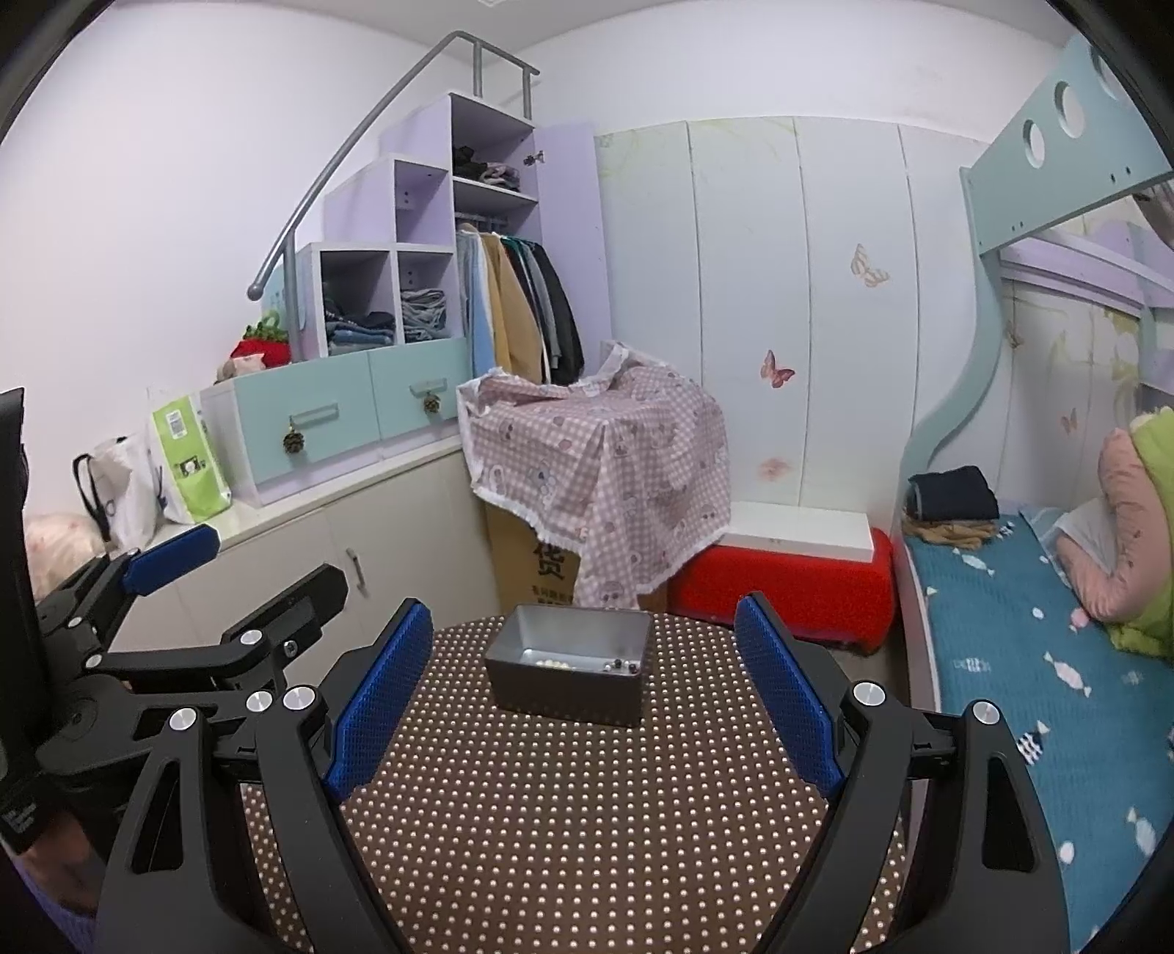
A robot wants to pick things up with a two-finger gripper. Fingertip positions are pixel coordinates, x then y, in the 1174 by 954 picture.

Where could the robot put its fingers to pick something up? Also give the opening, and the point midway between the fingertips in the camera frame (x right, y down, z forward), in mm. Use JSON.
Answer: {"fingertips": [[478, 669], [542, 662]], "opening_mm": 63, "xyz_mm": [-66, 170, 410]}

